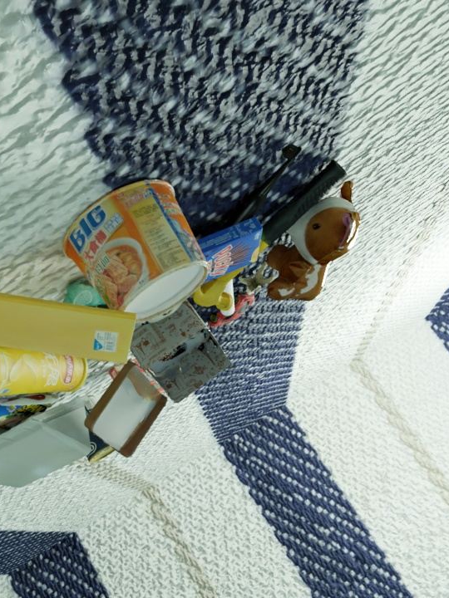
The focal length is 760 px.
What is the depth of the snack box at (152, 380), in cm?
143.9
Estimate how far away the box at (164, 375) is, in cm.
130.1
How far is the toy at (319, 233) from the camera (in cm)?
121.8
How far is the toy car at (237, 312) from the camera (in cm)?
144.4
